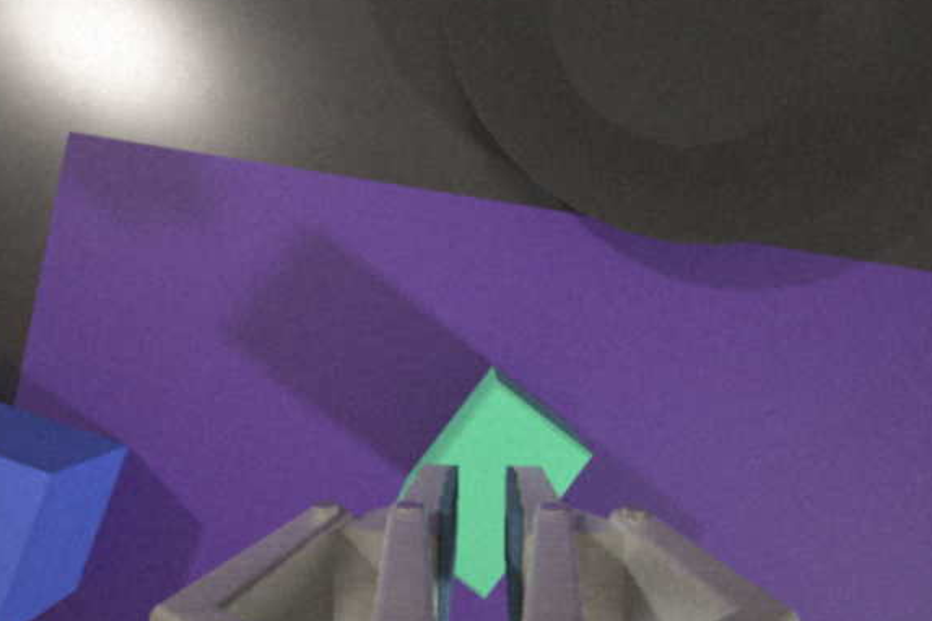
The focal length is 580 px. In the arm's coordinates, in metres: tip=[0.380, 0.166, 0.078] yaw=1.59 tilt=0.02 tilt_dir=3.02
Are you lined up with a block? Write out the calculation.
Block: at (485, 459)
Going straight down, the gripper lands at: (481, 473)
Error right in the picture ≈ 0.001 m
Error up in the picture ≈ 0.004 m
Picture right, in the arm's axes = (cos(yaw), sin(yaw)) = (cos(1.59), sin(1.59)) = (-0.019, 1.000)
Picture up, in the arm's axes = (-sin(yaw), cos(yaw)) = (-1.000, -0.019)
Move = error right × picture right + error up × picture up = 0.001 × (-0.019, 1.000) + 0.004 × (-1.000, -0.019) = (-0.004, 0.001) m
Target = tip + move = (0.380, 0.166) + (-0.004, 0.001) = (0.376, 0.167) m
Length of the move = √((-0.004)² + 0.001²) = 0.004 m
Lined up (within 0.02 m)? 0.004 < 0.02, so yes
